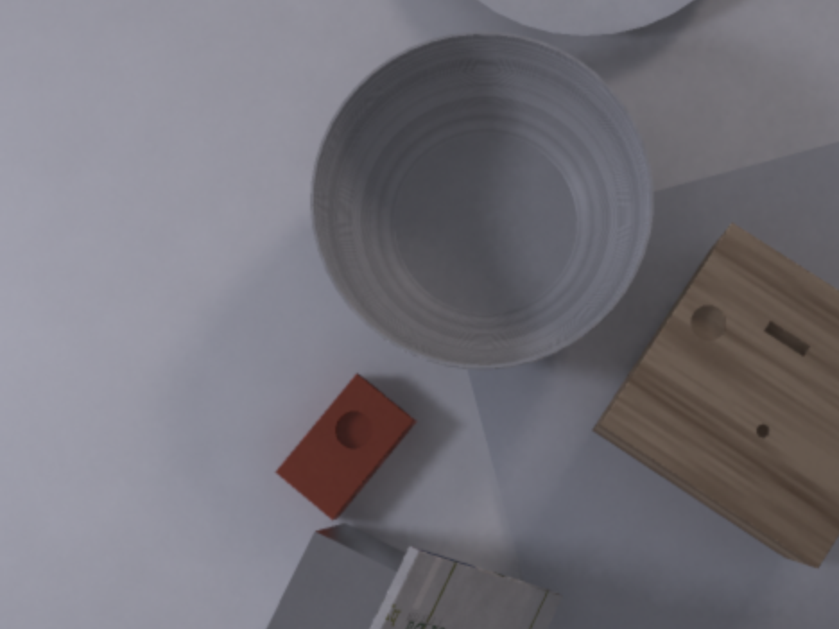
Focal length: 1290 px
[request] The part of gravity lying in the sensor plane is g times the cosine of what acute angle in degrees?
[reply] 81°
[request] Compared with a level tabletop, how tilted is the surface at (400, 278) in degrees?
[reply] 37°
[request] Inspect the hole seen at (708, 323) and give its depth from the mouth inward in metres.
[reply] 0.004m
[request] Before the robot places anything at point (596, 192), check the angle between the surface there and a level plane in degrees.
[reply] 42°
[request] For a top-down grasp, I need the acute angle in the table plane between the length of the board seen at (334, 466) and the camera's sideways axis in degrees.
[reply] 50°
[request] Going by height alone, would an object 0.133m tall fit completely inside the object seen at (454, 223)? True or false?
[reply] false
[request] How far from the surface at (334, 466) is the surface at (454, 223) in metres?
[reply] 0.137m
